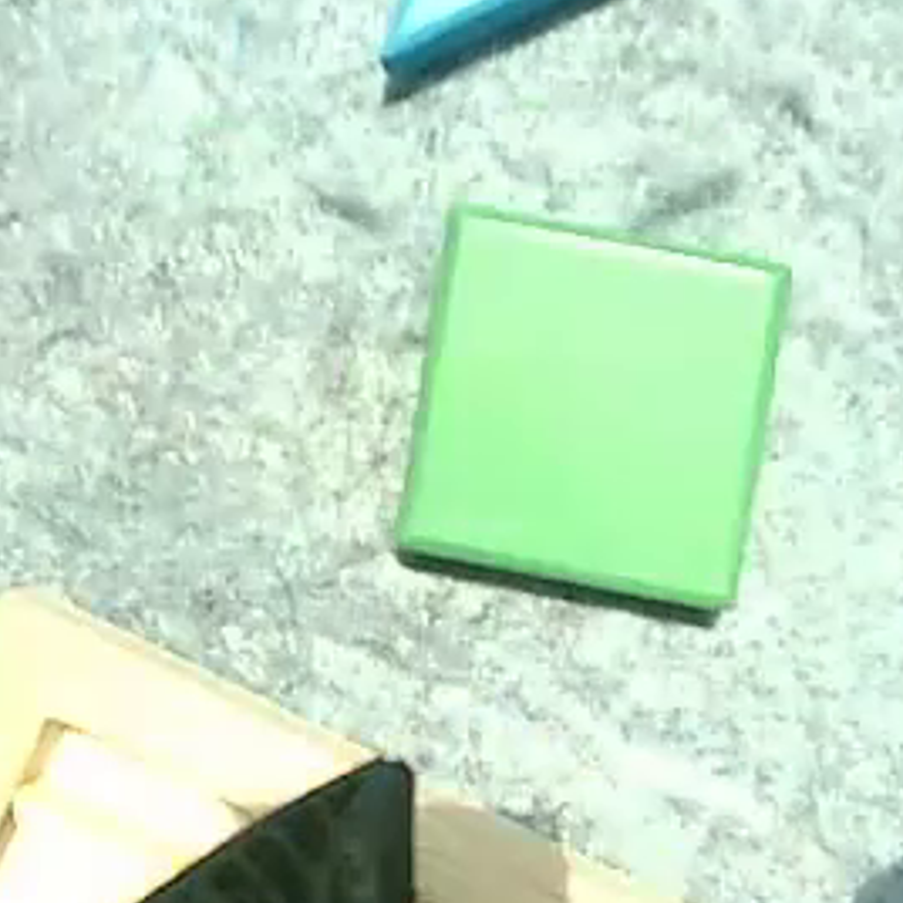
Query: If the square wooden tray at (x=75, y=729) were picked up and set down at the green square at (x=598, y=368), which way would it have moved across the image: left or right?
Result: Right
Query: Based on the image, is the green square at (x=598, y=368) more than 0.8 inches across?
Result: Yes
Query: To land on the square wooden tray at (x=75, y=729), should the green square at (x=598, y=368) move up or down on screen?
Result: Down
